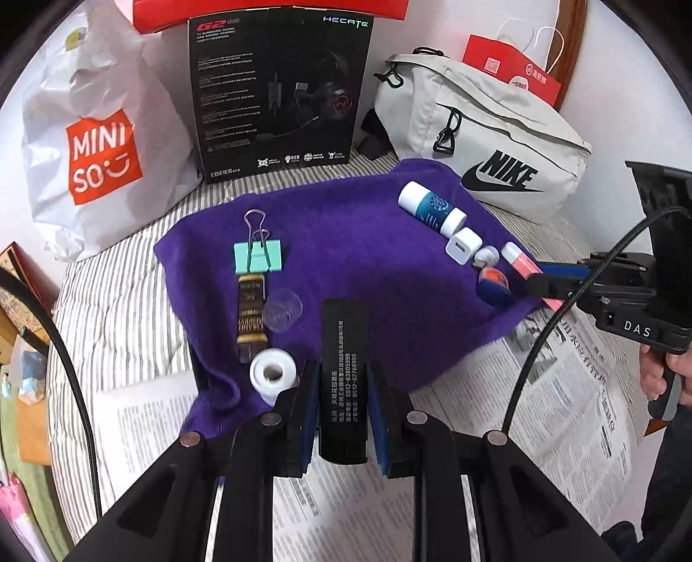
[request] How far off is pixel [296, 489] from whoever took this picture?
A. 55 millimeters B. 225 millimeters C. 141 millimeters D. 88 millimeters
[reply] C. 141 millimeters
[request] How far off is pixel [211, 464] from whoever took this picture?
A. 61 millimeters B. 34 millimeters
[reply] A. 61 millimeters
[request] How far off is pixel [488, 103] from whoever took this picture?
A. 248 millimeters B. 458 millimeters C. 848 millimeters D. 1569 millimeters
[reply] A. 248 millimeters
